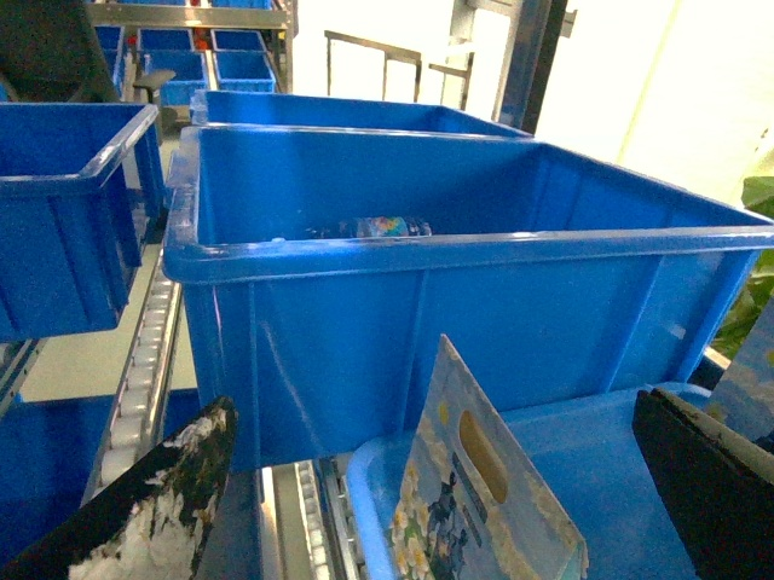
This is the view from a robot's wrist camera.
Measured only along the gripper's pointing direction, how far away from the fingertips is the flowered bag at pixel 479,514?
6.3cm
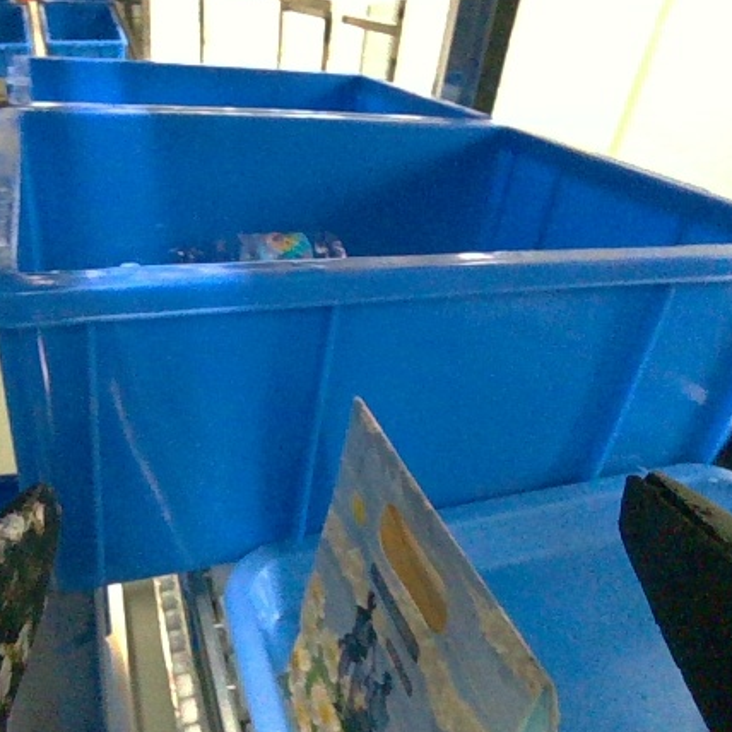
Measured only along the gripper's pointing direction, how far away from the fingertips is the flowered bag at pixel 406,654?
6.3cm
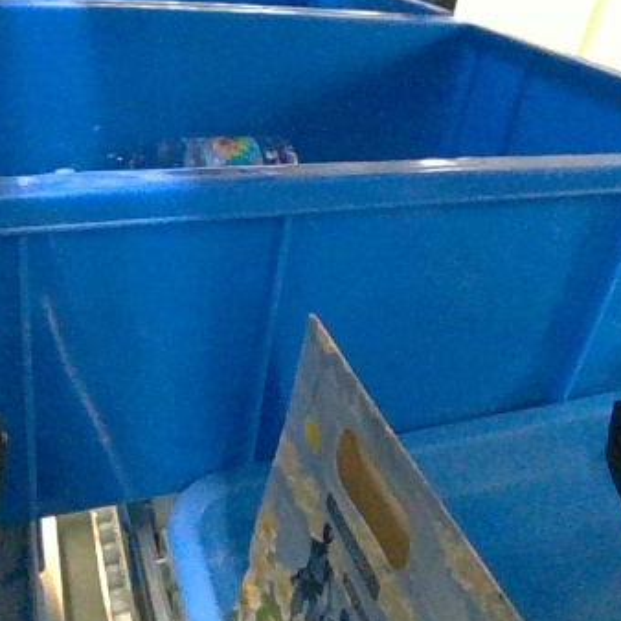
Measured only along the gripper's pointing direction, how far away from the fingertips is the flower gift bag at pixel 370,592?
6.1cm
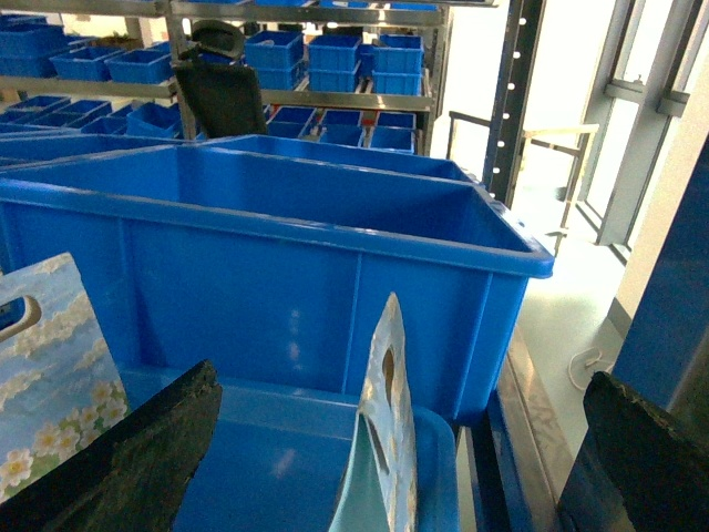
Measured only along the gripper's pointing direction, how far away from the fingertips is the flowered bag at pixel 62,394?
12.9cm
